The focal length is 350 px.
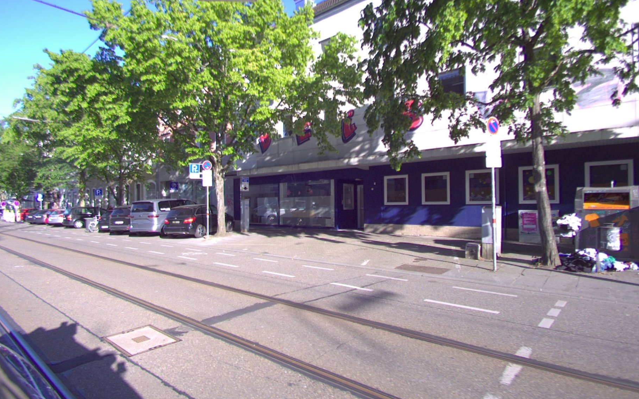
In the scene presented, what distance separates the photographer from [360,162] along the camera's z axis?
15.1m

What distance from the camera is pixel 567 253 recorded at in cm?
884

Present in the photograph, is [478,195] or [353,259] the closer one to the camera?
[353,259]

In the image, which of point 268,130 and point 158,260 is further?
point 268,130

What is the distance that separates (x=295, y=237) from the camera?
16296 mm

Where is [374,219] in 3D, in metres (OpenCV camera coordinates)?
(2.56, 0.90, 16.52)

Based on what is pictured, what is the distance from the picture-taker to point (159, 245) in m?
15.3

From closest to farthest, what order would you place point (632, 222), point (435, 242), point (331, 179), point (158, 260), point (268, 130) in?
point (632, 222)
point (158, 260)
point (435, 242)
point (268, 130)
point (331, 179)

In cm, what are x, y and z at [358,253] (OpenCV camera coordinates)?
(127, 168, 1143)

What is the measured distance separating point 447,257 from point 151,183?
28096 mm

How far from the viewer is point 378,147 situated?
644 inches

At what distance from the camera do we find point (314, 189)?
2371 centimetres

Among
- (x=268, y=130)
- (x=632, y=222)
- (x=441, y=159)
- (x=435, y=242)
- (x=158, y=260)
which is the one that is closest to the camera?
(x=632, y=222)

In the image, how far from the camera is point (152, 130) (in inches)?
679

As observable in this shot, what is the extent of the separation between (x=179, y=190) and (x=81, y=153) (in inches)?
280

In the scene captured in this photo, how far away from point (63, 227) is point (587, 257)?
3157cm

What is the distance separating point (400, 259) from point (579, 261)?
4069 millimetres

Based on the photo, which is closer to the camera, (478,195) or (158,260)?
(158,260)

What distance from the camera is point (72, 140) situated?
2678 centimetres

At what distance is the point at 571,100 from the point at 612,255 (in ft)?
11.9

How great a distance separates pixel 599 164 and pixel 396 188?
314 inches

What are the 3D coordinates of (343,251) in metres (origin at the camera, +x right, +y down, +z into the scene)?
(0.80, 1.69, 11.77)

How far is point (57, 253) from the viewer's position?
11.9 metres
